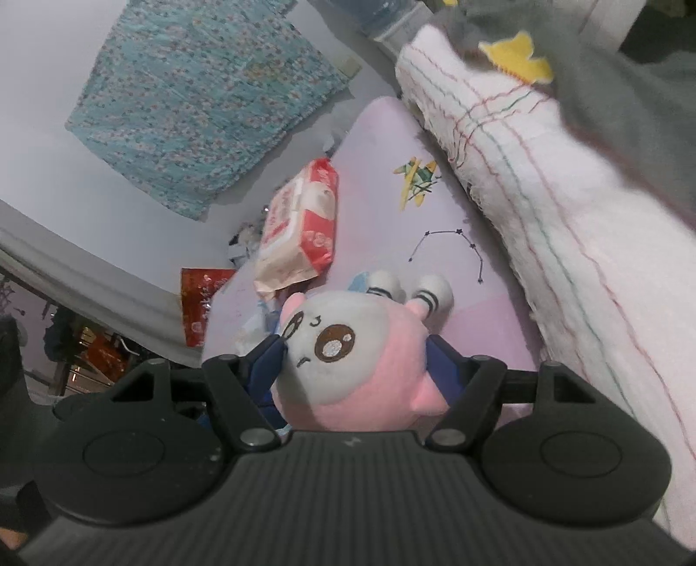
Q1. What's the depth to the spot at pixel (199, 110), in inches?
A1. Roughly 54.2 in.

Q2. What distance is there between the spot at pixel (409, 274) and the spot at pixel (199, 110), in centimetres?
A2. Straight line: 159.0 cm.

